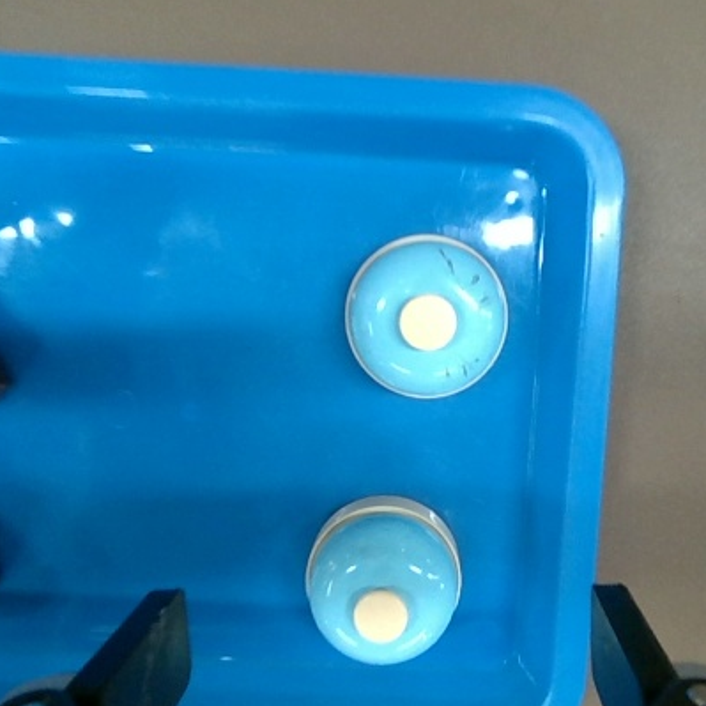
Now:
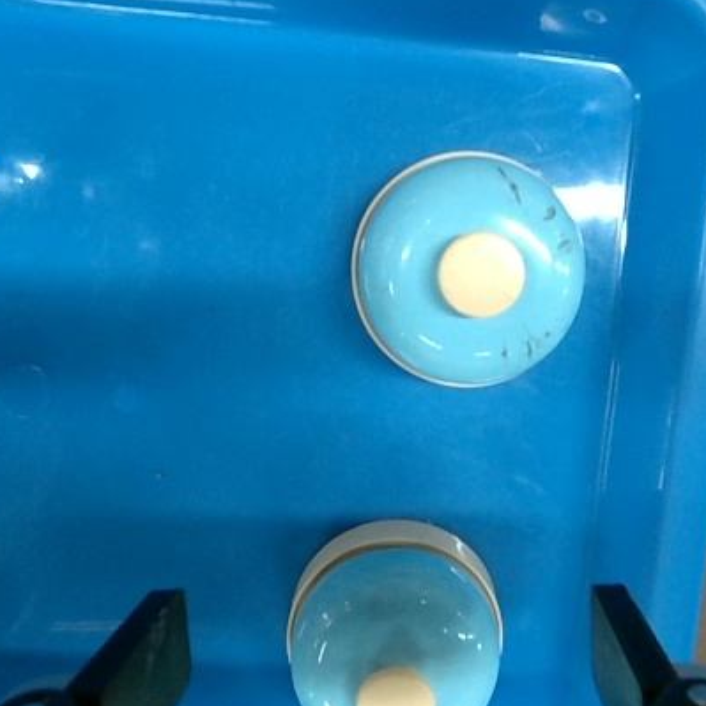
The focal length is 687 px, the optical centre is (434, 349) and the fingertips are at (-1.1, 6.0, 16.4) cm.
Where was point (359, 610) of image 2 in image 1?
[355, 557]
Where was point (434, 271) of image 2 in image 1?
[397, 321]
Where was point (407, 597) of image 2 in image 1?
[391, 546]
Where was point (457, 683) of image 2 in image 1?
[425, 605]
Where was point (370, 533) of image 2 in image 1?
[365, 504]
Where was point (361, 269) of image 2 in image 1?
[352, 319]
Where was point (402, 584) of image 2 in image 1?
[387, 538]
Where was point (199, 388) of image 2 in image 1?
[241, 402]
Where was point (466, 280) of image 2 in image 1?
[418, 326]
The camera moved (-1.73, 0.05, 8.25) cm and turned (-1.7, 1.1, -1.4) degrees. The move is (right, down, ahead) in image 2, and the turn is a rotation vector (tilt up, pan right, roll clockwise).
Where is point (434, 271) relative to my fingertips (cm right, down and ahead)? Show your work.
In image 1: (397, 321)
Lens distortion: small
With the camera's turn undone = (397, 321) rotated by (1.7, -1.1, 1.4) degrees = (385, 299)
Shift in x = 385 - 434 = -49 px
Pixels from centre = 385 - 434 = -49 px
Depth = (focal length * move right - pixels from centre * move ahead) / shift = (687 * (-1.73) - (-49) * 8.25) / (-49) = (-1188.51 - (-404.25)) / (-49) = -784.26 / (-49) = 16.0 cm
Right of the camera = (x - centre x) * depth / focal length = (434 - 434) * 16.0 / 687 = 0.0 cm
Down from the camera = (y - centre y) * depth / focal length = (271 - 349) * 16.0 / 687 = -1.8 cm
From the fingertips = (right, down, depth) - fingertips = (0.0, -1.8, 16.0) - (-1.1, 6.0, 16.4) = (1.1, -7.8, -0.4) cm
Would the fingertips close on that exact spot? no
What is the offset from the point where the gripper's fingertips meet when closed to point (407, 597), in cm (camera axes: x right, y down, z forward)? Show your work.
In image 1: (391, 546)
Lens distortion: small
With the camera's turn undone = (391, 546) rotated by (1.7, -1.1, 1.4) degrees = (374, 523)
Shift in y = 523 - 597 = -74 px
Pixels from centre = 523 - 349 = 174 px
Depth = (focal length * move down - pixels from centre * move ahead) / shift = (687 * 0.05 - 174 * 8.25) / (-74) = (34.35 - 1435.5) / (-74) = -1401.15 / (-74) = 18.9 cm
Right of the camera = (x - centre x) * depth / focal length = (407 - 434) * 18.9 / 687 = -0.7 cm
Down from the camera = (y - centre y) * depth / focal length = (597 - 349) * 18.9 / 687 = 6.8 cm
From the fingertips = (right, down, depth) - fingertips = (-0.7, 6.8, 18.9) - (-1.1, 6.0, 16.4) = (0.4, 0.8, 2.5) cm
Would the fingertips close on that exact spot? no
